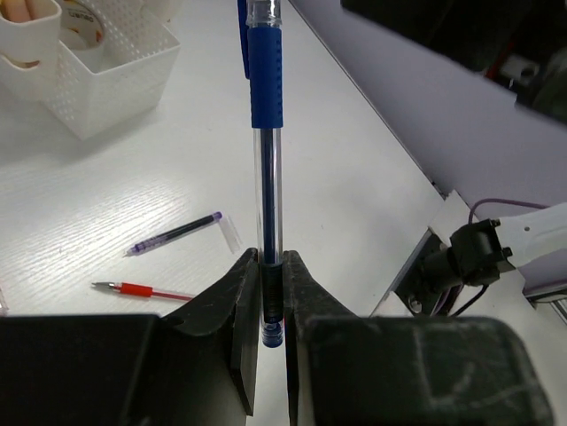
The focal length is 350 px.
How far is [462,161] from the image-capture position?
76.8cm

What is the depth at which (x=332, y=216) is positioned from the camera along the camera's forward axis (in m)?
0.540

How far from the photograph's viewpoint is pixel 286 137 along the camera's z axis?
22.17 inches

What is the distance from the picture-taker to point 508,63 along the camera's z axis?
7.01 inches

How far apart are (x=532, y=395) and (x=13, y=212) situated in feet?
1.271

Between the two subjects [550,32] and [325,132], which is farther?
[325,132]

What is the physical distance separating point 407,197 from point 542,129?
0.930 feet

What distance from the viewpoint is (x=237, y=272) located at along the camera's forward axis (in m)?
0.112

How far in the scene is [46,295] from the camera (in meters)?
0.295

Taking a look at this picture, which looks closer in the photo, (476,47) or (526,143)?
(476,47)

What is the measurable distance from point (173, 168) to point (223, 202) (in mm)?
74

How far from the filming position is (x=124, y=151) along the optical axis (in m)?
0.395

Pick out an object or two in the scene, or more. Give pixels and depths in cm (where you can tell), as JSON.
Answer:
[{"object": "clear cap", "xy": [230, 232]}, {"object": "dark pen", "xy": [173, 235], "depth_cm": 37.8}, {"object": "red pen", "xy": [146, 290], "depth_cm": 33.7}, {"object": "organizer", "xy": [115, 88], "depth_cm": 33.9}]

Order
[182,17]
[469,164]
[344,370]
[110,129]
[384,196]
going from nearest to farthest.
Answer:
[344,370], [110,129], [182,17], [384,196], [469,164]

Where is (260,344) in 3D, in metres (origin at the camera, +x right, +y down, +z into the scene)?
(-0.028, 0.140, 0.383)

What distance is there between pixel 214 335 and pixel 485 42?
20.1 cm

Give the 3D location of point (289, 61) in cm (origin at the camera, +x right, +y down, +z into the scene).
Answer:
(0.7, -30.1, 66.7)

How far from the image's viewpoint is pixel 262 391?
0.362 m
